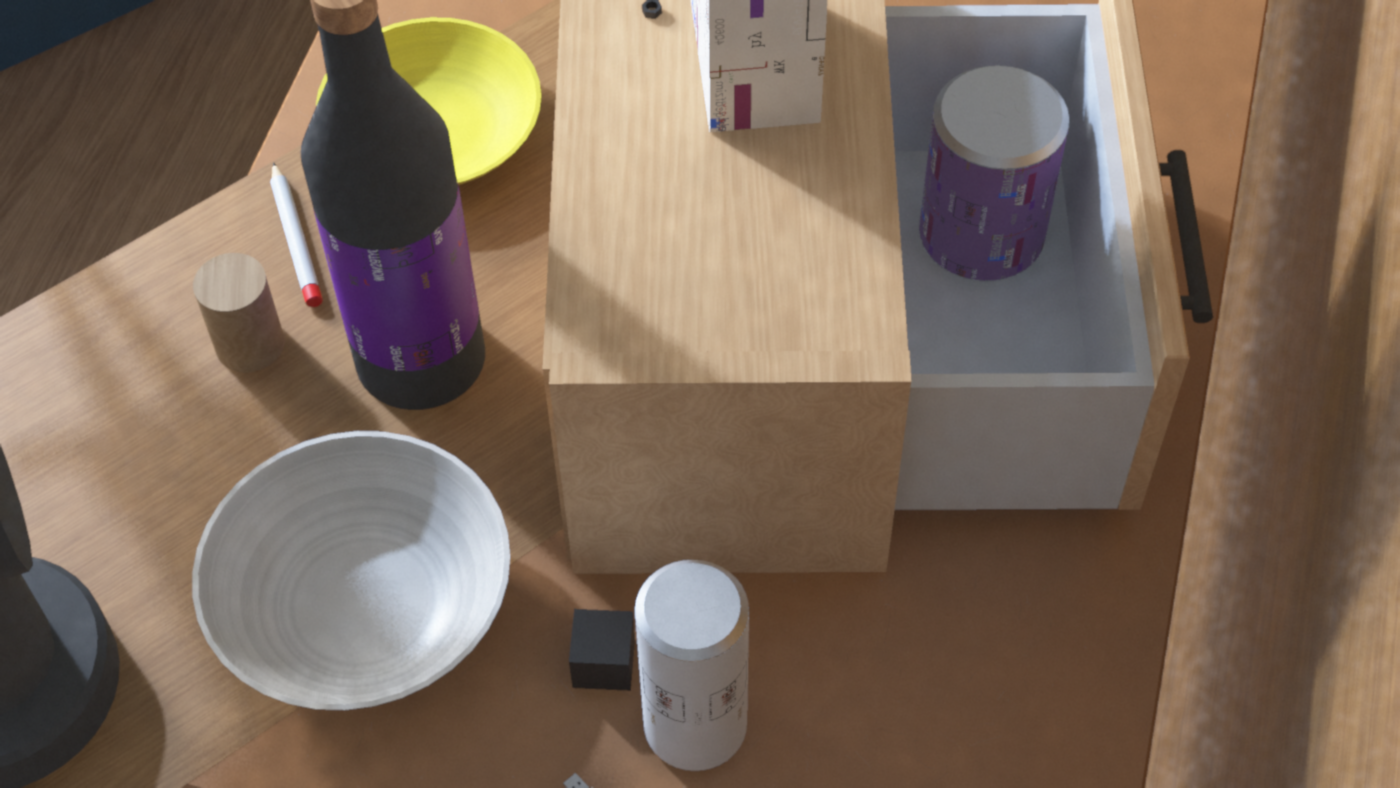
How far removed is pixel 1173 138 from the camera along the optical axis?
4.270ft

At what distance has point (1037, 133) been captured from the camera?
44.65 inches

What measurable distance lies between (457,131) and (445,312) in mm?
210

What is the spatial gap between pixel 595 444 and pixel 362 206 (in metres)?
0.17

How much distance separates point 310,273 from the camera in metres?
1.24

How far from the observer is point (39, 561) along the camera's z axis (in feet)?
3.62

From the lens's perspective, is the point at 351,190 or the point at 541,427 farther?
the point at 541,427

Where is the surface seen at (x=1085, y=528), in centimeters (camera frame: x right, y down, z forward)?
(21.1, 7.4, 114.9)

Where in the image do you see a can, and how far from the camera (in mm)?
(992,172), 1130 mm

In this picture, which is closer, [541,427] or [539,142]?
[541,427]

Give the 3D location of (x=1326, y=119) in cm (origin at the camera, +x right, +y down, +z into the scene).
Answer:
(44.9, -19.7, 150.0)

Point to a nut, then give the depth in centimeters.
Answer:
[651,13], 110.7 centimeters

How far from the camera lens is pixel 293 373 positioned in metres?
1.21

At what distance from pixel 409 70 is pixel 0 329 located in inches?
11.74

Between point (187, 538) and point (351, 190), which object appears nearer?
point (351, 190)

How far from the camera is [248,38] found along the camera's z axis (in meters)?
2.25

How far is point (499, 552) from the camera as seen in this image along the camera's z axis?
1099 millimetres

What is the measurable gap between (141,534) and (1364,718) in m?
0.65

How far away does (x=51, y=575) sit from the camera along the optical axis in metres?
1.10
